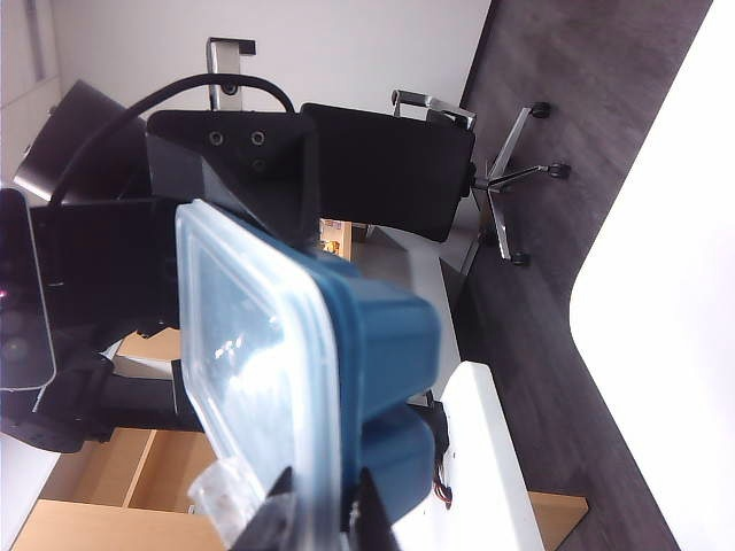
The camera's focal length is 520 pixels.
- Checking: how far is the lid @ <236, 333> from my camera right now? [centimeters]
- 14.4 centimeters
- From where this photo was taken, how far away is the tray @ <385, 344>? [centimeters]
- 10.5 centimeters
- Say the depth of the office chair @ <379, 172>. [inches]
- 78.7 inches
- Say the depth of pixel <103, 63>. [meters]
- 3.052 meters
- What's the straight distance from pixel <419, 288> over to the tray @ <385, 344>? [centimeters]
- 242.9 centimeters
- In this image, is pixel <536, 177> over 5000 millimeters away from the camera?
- No
